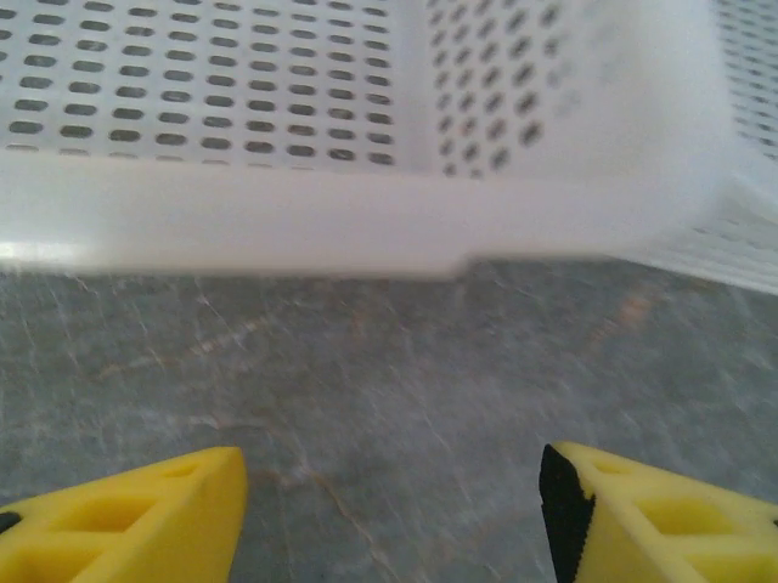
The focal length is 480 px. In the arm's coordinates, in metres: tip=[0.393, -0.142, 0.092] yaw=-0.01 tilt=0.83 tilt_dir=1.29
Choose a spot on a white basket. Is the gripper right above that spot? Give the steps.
White basket: at (463, 130)
Spot straight below the gripper: (329, 465)
Offset right in the picture ≈ 0.041 m
Offset up in the picture ≈ 0.118 m
Picture right, in the arm's axes = (cos(yaw), sin(yaw)) = (cos(-0.01), sin(-0.01)) = (1.000, -0.010)
Picture up, in the arm's axes = (-sin(yaw), cos(yaw)) = (0.010, 1.000)
Move = offset right × picture right + offset up × picture up = 0.041 × (1.000, -0.010) + 0.118 × (0.010, 1.000) = (0.042, 0.118) m
Target = tip + move = (0.393, -0.142) + (0.042, 0.118) = (0.435, -0.024) m
Length of the move = √(0.042² + 0.118²) = 0.125 m
Lined up (within 0.02 m)? 0.125 ≥ 0.02, so no
